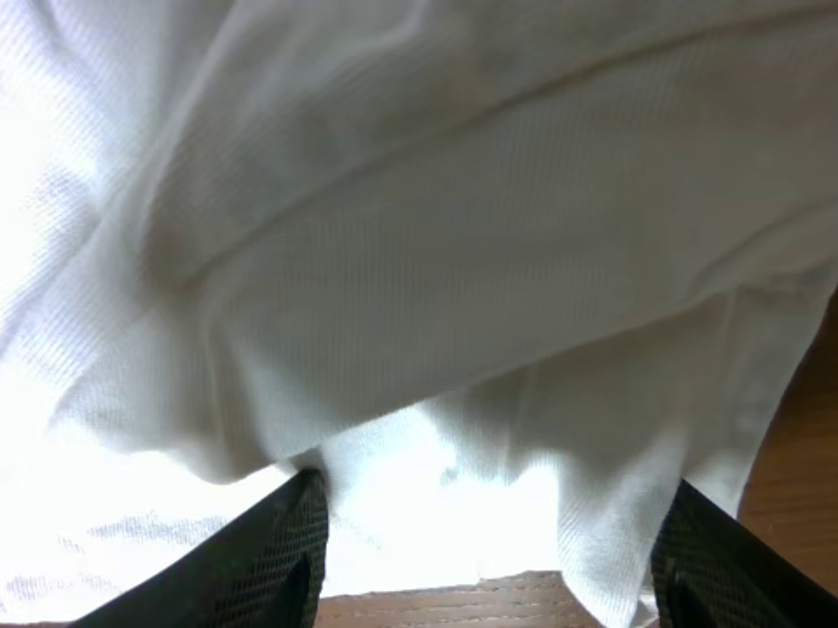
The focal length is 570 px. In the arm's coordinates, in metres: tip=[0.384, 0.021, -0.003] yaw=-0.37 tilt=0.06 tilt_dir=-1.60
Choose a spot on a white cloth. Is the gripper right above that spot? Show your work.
White cloth: pixel (322, 211)
Where the gripper would land: (487, 514)
Error right in the picture ~ -0.021 m
Error up in the picture ~ 0.053 m
Picture right, in the arm's axes = (cos(yaw), sin(yaw)) = (cos(-0.37), sin(-0.37)) = (0.932, -0.362)
Picture up, in the arm's axes = (-sin(yaw), cos(yaw)) = (0.362, 0.932)
Move = error right * picture right + error up * picture up = -0.021 * (0.932, -0.362) + 0.053 * (0.362, 0.932) = (0.000, 0.057) m
Goal = tip + move = (0.384, 0.021) + (0.000, 0.057) = (0.384, 0.078) m
Distance to move = sqrt(0.000**2 + 0.057**2) = 0.057 m
Lined up (within 0.02 m)? 0.057 >= 0.02, so no
